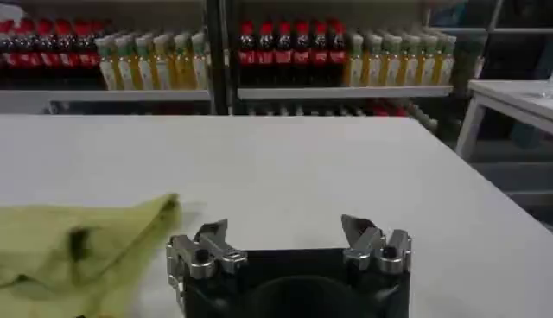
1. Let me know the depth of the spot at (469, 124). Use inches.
Estimated at 41.4 inches.
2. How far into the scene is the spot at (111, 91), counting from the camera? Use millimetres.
Roughly 1129 millimetres.
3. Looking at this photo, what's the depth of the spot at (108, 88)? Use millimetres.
Approximately 1146 millimetres.
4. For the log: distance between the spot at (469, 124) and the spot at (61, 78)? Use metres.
About 1.597 metres, straight-line.
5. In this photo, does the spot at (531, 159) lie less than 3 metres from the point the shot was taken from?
Yep.
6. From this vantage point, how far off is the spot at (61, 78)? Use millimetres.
I'd say 1141 millimetres.
